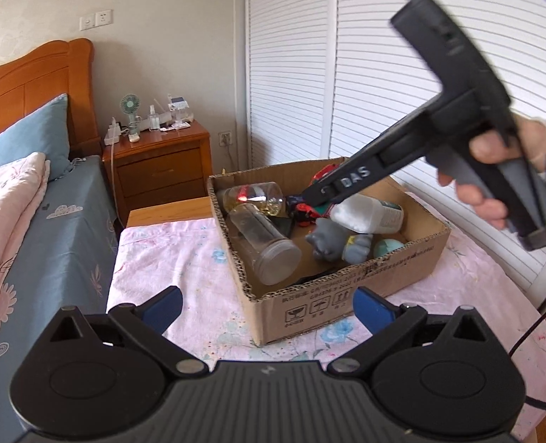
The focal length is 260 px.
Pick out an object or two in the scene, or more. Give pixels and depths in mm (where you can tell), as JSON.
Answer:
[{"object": "clear jar", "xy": [261, 241]}, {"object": "grey toy", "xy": [332, 241], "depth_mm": 287}, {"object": "cardboard box", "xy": [345, 300], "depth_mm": 243}, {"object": "white bottle", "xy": [368, 215], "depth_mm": 290}, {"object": "wooden nightstand", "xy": [157, 169], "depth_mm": 1035}, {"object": "teal ball", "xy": [386, 246]}]

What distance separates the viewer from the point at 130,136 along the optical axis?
101.1cm

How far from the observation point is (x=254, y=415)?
4.2cm

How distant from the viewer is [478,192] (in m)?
0.14

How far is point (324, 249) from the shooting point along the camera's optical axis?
0.28 m

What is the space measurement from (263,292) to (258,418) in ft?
0.78

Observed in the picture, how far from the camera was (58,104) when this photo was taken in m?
0.77

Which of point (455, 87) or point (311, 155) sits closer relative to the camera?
point (455, 87)

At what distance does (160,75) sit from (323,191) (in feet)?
4.51

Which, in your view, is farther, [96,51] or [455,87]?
[96,51]

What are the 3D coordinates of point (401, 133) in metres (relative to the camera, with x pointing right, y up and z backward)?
(0.072, 0.049, -0.129)

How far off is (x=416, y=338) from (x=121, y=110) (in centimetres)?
145.5

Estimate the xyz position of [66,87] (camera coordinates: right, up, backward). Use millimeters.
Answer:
(-926, 614, -800)

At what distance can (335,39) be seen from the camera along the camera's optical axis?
65.5 cm

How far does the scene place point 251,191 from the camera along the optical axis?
35.1 centimetres

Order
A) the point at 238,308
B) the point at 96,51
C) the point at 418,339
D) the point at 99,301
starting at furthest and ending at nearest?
1. the point at 96,51
2. the point at 99,301
3. the point at 238,308
4. the point at 418,339

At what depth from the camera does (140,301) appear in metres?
0.27

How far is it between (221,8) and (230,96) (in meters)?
0.55
